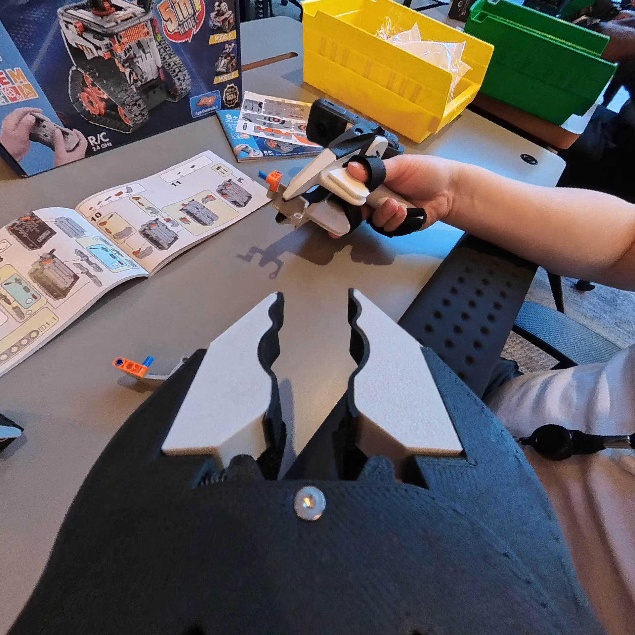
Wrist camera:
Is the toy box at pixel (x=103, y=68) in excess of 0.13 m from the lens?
Yes
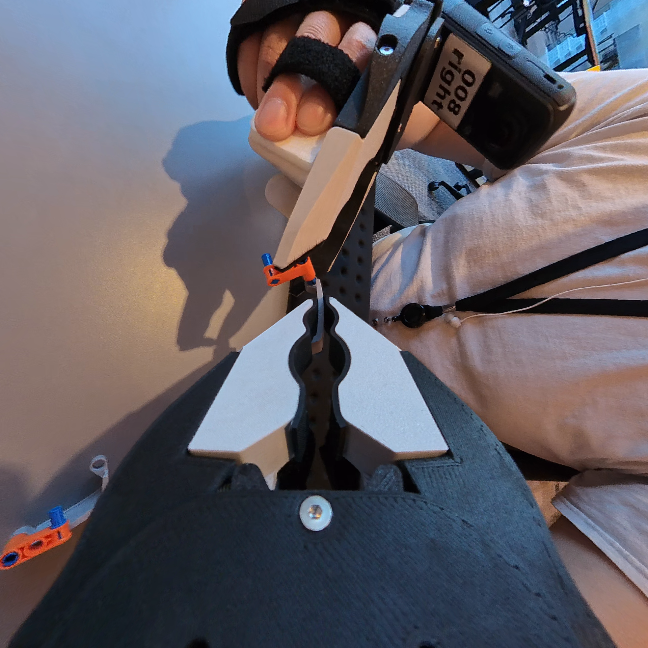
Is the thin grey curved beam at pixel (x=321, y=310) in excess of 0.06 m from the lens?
Yes
